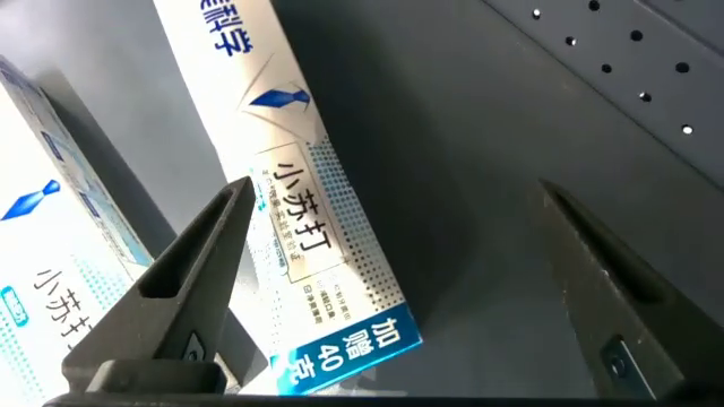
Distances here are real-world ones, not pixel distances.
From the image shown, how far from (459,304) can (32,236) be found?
19.0 centimetres

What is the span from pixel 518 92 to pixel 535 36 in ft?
0.12

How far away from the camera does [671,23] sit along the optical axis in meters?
0.16

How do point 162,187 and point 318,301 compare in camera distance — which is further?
point 162,187

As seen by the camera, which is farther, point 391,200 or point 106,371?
point 391,200

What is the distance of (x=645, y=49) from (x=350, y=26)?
15.8cm

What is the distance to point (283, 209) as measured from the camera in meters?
0.14

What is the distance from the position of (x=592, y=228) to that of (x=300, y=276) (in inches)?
3.66

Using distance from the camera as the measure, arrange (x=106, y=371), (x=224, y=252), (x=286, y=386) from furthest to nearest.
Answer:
(x=286, y=386) > (x=224, y=252) > (x=106, y=371)

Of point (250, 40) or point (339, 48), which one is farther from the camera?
point (339, 48)

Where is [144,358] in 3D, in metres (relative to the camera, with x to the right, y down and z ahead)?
(-0.038, 0.027, 0.066)

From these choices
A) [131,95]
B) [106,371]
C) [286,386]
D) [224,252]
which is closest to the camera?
[106,371]

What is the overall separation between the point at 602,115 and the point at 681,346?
16.5cm

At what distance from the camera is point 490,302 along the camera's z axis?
166mm

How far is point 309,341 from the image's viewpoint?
0.423 feet

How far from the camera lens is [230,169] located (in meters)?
0.16

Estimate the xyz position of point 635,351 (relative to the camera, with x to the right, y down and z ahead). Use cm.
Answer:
(5.4, 2.9, 7.3)

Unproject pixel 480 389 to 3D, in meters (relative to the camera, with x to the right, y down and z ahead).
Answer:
(0.050, 0.078, 0.155)

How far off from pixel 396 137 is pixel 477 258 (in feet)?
0.25

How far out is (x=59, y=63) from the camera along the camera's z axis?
240 mm

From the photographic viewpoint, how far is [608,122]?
19.4cm

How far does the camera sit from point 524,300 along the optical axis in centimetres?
16.4

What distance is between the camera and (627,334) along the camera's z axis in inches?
2.95
